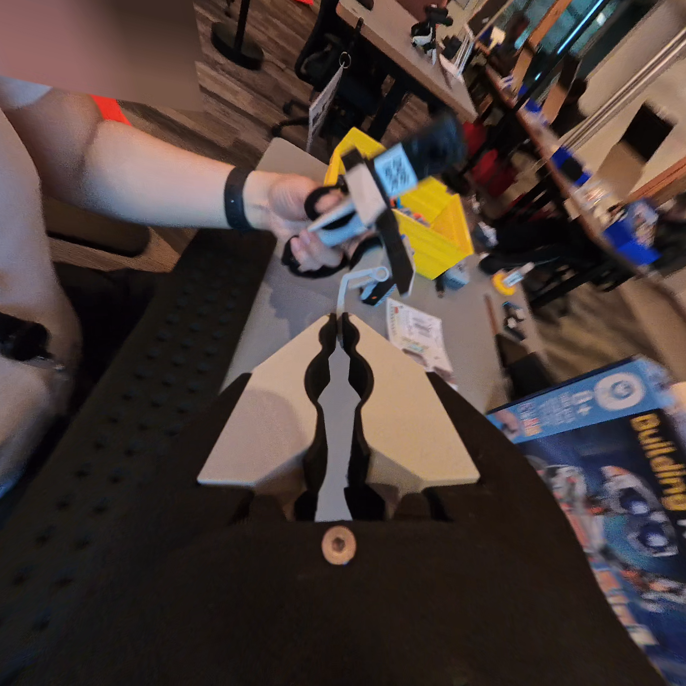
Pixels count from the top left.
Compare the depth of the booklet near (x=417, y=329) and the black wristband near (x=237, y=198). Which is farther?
The booklet
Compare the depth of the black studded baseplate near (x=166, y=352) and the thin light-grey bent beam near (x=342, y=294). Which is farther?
The black studded baseplate
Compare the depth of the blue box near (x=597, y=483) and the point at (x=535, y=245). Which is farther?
The point at (x=535, y=245)
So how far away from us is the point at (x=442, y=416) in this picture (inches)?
About 3.1 in
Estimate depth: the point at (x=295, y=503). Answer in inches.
About 11.8 in
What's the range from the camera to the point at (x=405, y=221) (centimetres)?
About 51.2 cm
